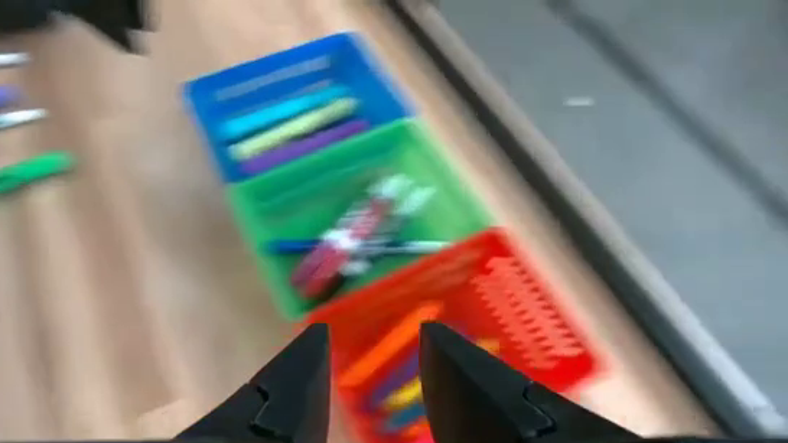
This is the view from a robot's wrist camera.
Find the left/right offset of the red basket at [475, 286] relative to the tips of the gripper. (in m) 0.093 to the right
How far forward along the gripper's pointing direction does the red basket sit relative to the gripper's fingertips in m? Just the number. 0.228
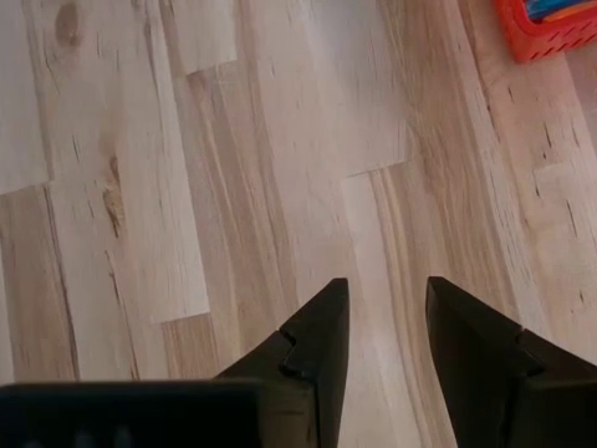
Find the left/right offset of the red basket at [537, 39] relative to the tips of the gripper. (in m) 0.074 to the right
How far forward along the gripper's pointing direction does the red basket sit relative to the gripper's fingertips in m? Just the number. 0.108
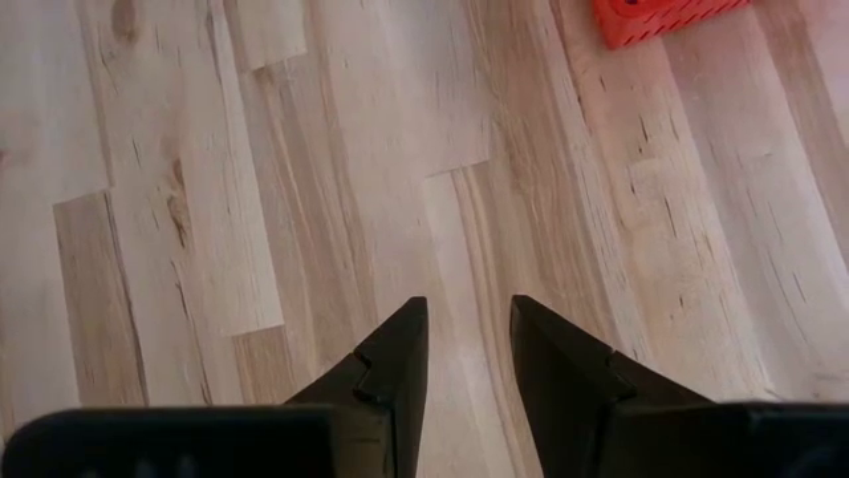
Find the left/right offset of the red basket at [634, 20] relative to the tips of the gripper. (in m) 0.075 to the right
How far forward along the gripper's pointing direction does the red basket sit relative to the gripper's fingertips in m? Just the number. 0.108
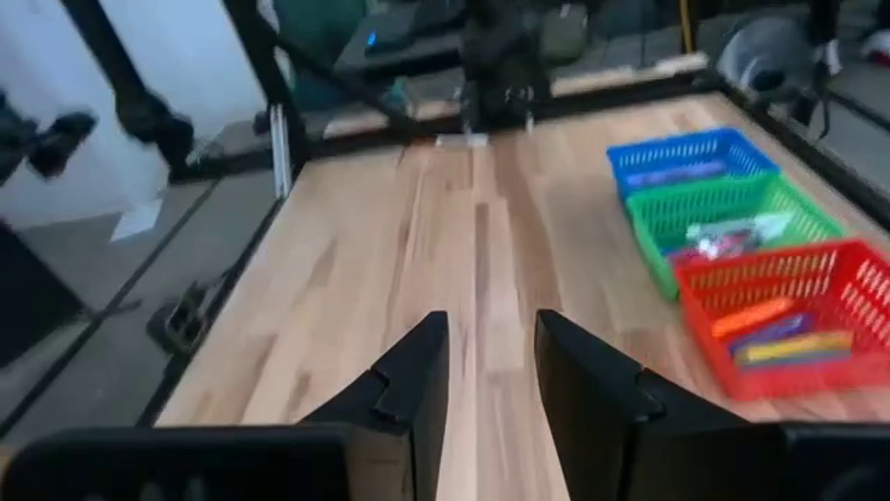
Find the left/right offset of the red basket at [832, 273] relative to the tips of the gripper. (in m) 0.309 to the right
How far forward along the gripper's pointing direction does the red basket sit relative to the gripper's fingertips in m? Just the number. 0.254
